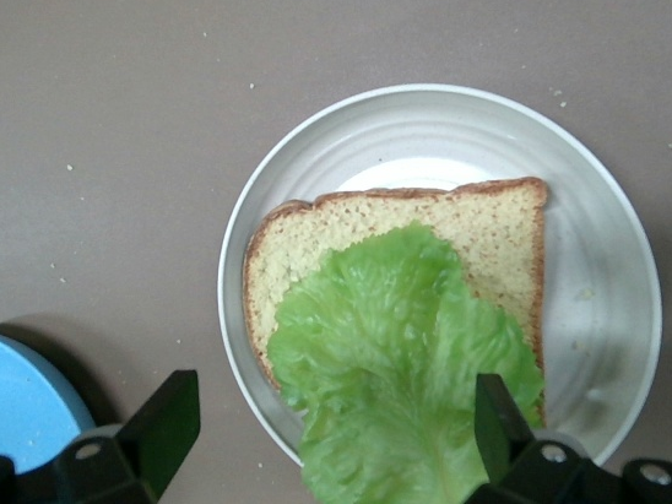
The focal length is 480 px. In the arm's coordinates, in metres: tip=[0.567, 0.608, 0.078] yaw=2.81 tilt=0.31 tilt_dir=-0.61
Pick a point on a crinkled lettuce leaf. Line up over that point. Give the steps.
Crinkled lettuce leaf: at (395, 375)
Going straight down, the gripper lands at: (351, 374)
Error right in the image ~ 0.017 m
Error up in the image ~ 0.000 m
Image right, in the arm's axes = (cos(yaw), sin(yaw)) = (cos(2.81), sin(2.81)) = (-0.946, 0.326)
Image up, in the arm's axes = (-sin(yaw), cos(yaw)) = (-0.326, -0.946)
Move = error right * image right + error up * image up = 0.017 * (-0.946, 0.326) + 0.000 * (-0.326, -0.946) = (-0.016, 0.006) m
Goal = tip + move = (0.567, 0.608) + (-0.016, 0.006) = (0.551, 0.614) m
Distance to move = sqrt((-0.016)**2 + 0.006**2) = 0.017 m
Already lined up (within 0.02 m)? 0.017 < 0.02, so yes
